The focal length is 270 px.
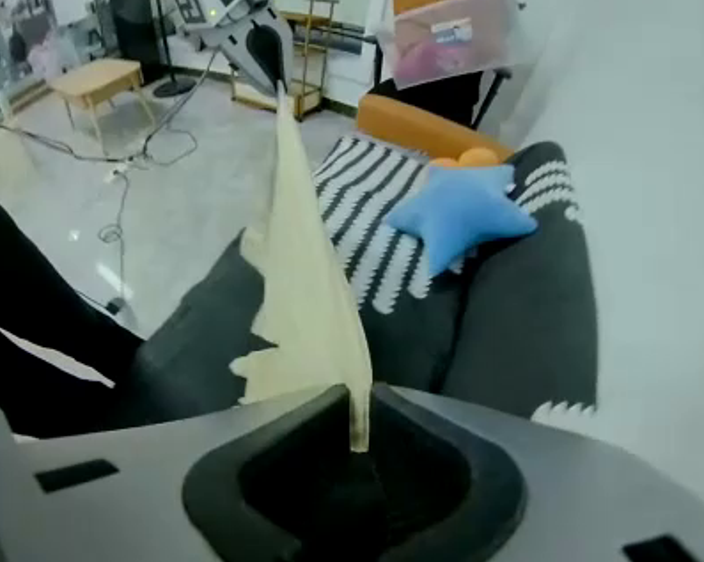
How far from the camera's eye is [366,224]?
664 millimetres

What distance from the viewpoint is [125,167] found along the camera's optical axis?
1.131 m

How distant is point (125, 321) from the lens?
809 mm

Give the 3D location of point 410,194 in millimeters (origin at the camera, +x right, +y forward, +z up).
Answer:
(174, 758, 257)

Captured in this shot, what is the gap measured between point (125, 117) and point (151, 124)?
30.3 centimetres

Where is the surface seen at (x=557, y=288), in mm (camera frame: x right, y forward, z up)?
(318, 356, -16)

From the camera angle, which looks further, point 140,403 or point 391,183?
point 391,183

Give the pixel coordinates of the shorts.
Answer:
[305,279]

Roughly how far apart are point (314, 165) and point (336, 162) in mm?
633

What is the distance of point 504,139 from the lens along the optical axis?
118.7cm

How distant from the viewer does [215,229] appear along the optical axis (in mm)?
1065

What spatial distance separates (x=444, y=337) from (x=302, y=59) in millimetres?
1784

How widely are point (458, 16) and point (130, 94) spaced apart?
7.903 feet

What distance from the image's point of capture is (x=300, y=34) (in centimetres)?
126.2

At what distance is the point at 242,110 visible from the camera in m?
1.563

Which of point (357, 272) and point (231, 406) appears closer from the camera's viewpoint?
point (231, 406)

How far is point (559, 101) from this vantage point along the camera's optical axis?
0.715 metres

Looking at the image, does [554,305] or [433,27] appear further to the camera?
[433,27]
